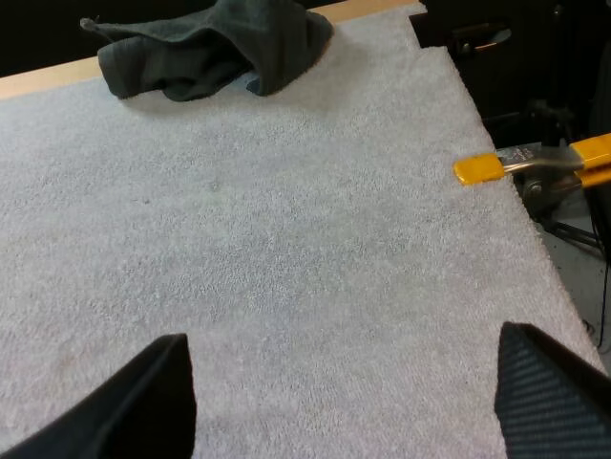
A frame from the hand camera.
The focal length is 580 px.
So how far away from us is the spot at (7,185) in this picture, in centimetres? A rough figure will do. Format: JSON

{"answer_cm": 57}

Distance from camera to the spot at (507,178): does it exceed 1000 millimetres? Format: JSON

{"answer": false}

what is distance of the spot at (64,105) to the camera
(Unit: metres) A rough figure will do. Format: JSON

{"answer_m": 0.66}

